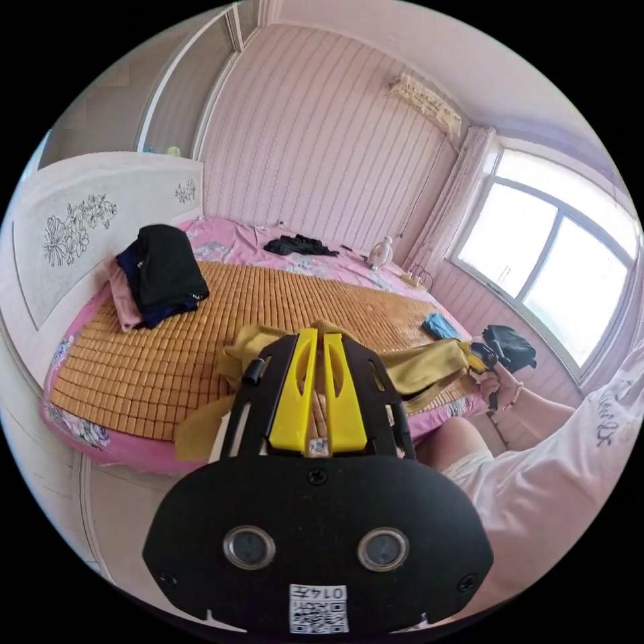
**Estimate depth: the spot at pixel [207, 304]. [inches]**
28.4 inches.

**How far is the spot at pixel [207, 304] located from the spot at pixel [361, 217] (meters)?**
2.442 meters.

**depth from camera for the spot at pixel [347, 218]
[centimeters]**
236.3 centimeters.

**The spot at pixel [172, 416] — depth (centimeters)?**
36.3 centimeters.

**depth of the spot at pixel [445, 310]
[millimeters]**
1834 millimeters.

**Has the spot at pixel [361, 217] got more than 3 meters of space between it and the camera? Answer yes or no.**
No.

